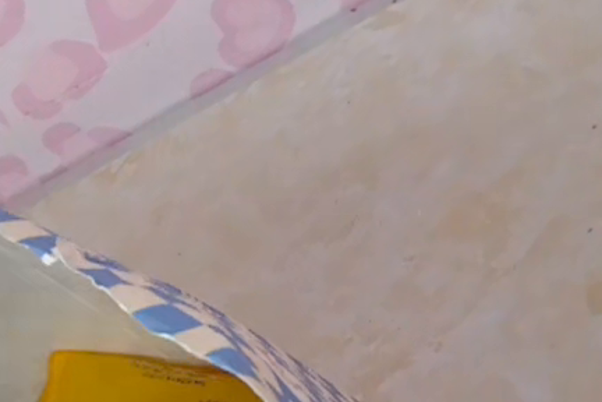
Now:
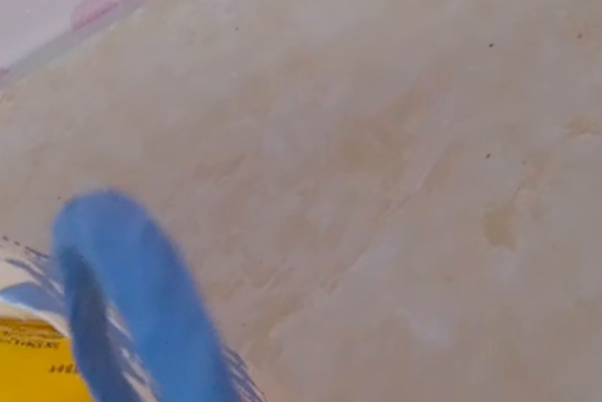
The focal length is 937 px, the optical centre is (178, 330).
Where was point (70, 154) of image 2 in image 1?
[190, 214]
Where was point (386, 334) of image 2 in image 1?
[490, 393]
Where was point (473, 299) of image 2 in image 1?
[574, 364]
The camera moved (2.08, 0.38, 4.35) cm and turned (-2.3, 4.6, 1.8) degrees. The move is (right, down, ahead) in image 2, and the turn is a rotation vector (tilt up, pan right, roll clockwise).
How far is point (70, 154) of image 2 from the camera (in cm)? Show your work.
Same point in image 1: (190, 214)
Lens distortion: small, but non-square pixels can throw off triangulation
Depth ≈ 55.7 cm
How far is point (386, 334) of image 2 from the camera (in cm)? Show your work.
Same point in image 1: (490, 393)
Lens distortion: small
Corrected for the turn = (490, 393) rotated by (2.3, -4.6, -1.8) degrees = (409, 346)
Disparity in x = 409 - 386 = 23 px
Pixels from centre = 409 - 178 = 231 px
Depth = (focal length * move right - pixels from centre * move ahead) / disparity = (937 * 2.08 - 231 * 4.35) / 23 = (1948.96 - 1004.85) / 23 = 944.11 / 23 = 41.0 cm
